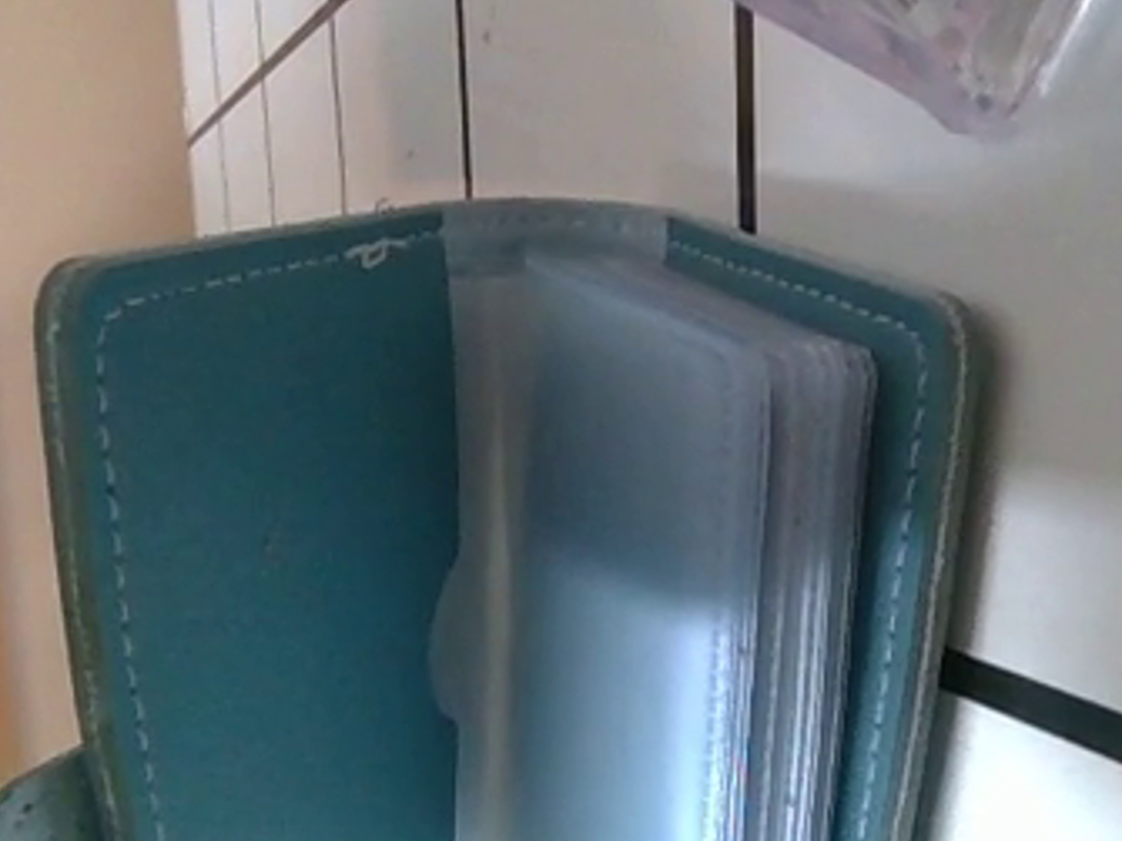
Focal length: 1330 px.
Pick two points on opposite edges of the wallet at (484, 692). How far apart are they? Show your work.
True span ~ 7.9 cm
Edges: (64, 606), (920, 781)
Apparent span = sqrt((920 - 64)**2 + (781 - 606)**2) = 874 px
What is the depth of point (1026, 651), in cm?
10.9
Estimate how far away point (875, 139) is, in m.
0.12
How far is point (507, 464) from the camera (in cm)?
14.1
